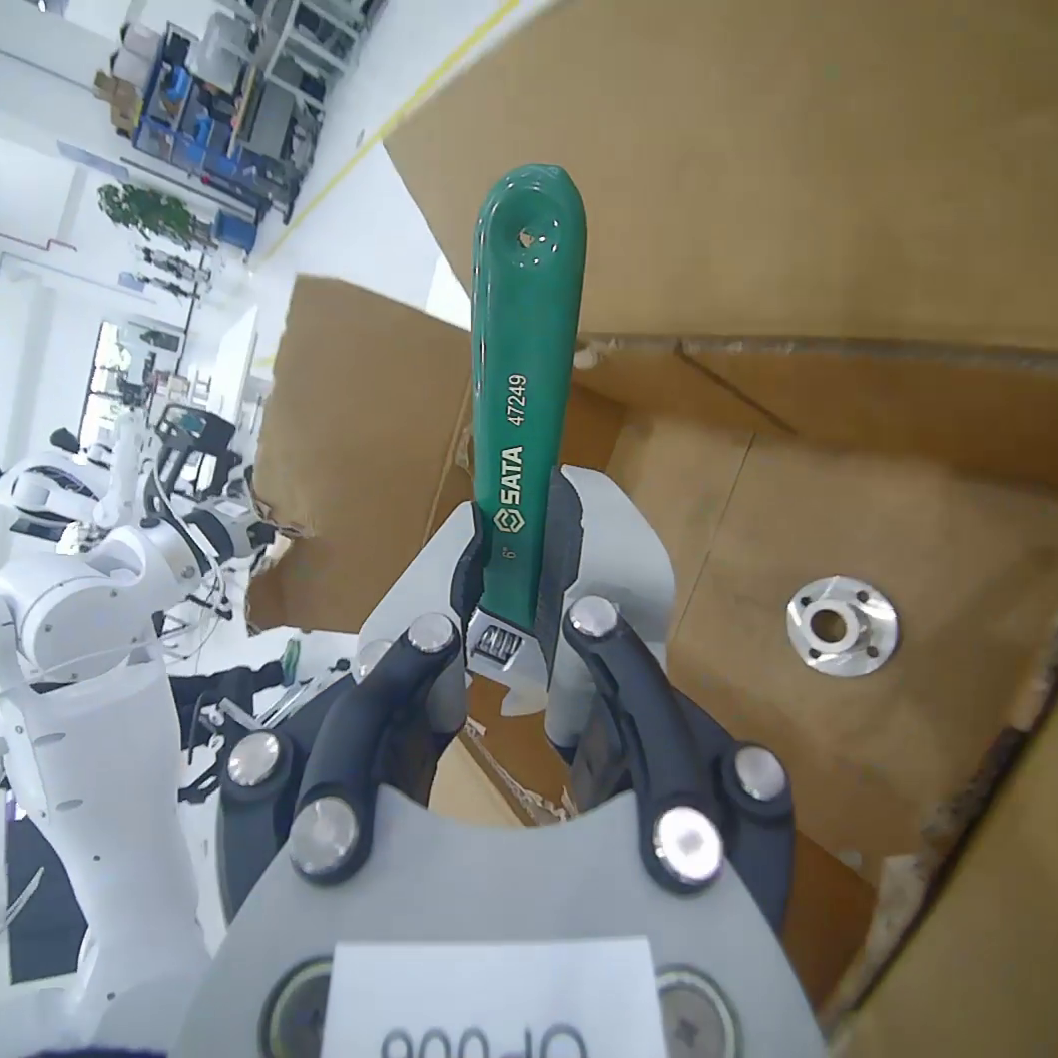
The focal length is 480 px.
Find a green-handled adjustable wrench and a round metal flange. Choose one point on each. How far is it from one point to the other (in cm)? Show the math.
Green-handled adjustable wrench: at (532, 229), depth ≈ 9.5 cm
Round metal flange: at (844, 629), depth ≈ 25.8 cm
Offset in the image plane ≈ 22.0 cm
Depth offset = 25.8 − 9.5 = 16.3 cm
Total distance = √(offset in the image plane² + depth offset²) = √(22.0² + 16.3²) = 27.4 cm
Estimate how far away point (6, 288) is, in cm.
465.2
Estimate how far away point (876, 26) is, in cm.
9.3
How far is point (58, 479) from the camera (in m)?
1.56
